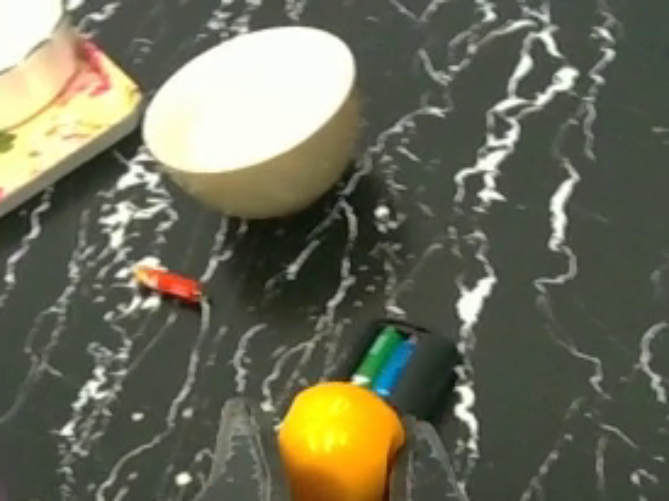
(1) If the blue battery at (402, 356) were perfectly sharp in this shot, would any blur on the screwdriver at (339, 436) come from it being behind the focus or in front of the focus?
Solution: In front of the focus.
(2) Is it false that the blue battery at (402, 356) is closer to the camera than the screwdriver at (339, 436)?
Solution: Yes.
